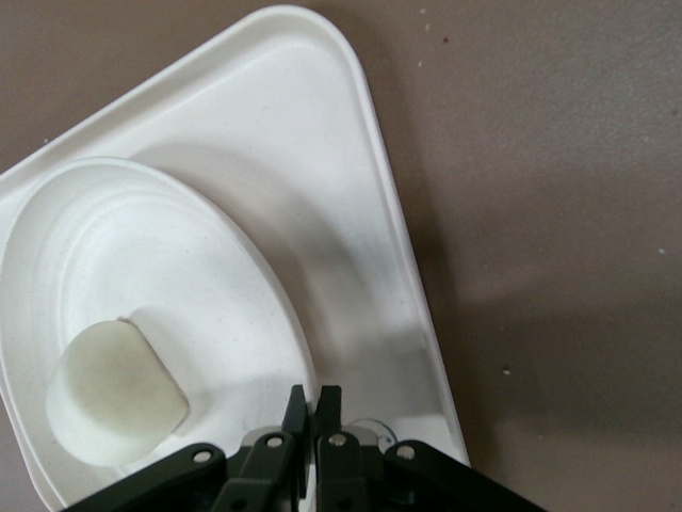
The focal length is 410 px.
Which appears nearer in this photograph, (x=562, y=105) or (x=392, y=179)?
(x=562, y=105)

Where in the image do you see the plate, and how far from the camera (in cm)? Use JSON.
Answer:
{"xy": [161, 277], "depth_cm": 18.8}

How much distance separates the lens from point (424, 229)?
5.74 inches

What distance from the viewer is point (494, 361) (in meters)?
0.144

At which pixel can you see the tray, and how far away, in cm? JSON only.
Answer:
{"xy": [352, 257], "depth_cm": 15.8}

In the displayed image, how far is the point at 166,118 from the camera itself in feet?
0.603

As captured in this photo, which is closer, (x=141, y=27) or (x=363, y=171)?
(x=363, y=171)

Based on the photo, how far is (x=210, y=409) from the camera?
189 mm

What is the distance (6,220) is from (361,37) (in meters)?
0.251

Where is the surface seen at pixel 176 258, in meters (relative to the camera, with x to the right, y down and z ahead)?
(-0.074, 0.000, 0.182)

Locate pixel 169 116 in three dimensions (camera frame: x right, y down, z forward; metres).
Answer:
(-0.078, -0.063, 0.183)

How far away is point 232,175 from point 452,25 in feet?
0.329

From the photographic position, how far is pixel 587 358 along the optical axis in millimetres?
131

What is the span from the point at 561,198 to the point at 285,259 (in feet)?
0.339

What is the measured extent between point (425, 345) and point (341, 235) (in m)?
0.051

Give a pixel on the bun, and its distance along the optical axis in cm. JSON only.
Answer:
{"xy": [112, 394], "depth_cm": 17.9}

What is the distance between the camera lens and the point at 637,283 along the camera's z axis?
12.1 centimetres

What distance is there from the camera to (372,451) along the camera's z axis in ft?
0.391

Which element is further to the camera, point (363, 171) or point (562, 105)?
point (363, 171)

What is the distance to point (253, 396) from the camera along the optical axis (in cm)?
17.7
